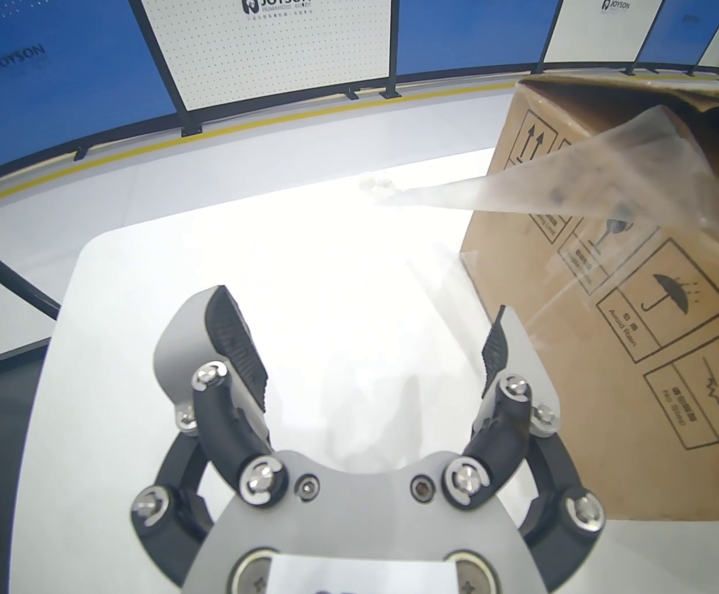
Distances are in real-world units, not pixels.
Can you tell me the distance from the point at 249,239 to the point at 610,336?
1.075 feet

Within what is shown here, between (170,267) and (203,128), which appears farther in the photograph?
(203,128)

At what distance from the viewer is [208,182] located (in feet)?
4.931

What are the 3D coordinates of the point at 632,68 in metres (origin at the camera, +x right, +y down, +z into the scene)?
(2.922, -2.455, 2.466)

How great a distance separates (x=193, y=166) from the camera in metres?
1.600

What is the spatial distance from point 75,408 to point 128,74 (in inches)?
86.99

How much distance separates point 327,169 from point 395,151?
43.5cm

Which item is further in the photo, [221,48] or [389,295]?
[221,48]

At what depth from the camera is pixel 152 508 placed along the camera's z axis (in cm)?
6.6

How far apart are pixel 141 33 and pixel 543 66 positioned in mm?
3073

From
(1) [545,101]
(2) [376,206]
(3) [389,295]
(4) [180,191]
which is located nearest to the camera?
(1) [545,101]

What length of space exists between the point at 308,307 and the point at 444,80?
2786 millimetres

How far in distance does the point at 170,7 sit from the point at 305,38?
771mm

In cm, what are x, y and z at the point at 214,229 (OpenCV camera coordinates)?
(-17.6, -8.3, 33.1)

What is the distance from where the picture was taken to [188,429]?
0.082 metres

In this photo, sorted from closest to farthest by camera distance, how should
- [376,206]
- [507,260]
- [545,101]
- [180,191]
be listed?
1. [545,101]
2. [507,260]
3. [376,206]
4. [180,191]

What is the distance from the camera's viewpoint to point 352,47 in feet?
5.887

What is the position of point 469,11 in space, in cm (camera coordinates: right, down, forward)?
(78.6, -206.5, 179.9)

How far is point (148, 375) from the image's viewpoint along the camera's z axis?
23.0 cm

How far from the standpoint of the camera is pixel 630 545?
147 millimetres

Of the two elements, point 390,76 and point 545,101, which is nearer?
point 545,101

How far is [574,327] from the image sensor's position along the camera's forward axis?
147mm

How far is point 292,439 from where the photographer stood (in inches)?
7.89
